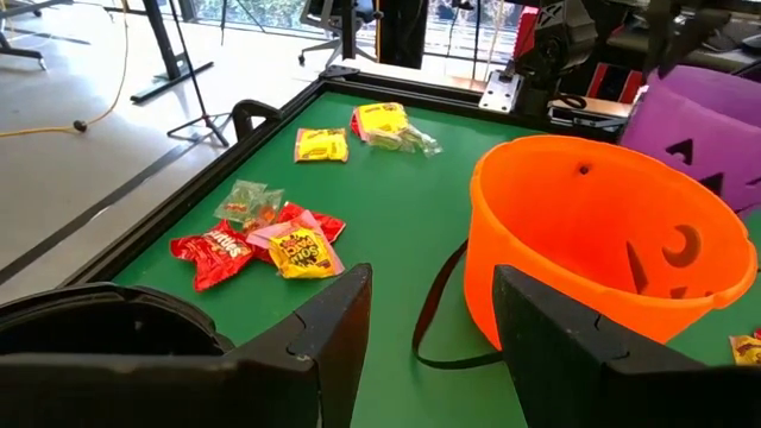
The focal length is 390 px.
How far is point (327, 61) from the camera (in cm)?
301.1
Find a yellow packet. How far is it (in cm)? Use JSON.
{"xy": [321, 143], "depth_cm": 54.4}
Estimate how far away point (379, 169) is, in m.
0.520
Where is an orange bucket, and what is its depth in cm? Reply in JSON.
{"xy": [592, 218], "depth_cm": 35.6}
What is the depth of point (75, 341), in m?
0.204
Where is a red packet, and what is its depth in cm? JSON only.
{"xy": [220, 253], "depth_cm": 37.5}
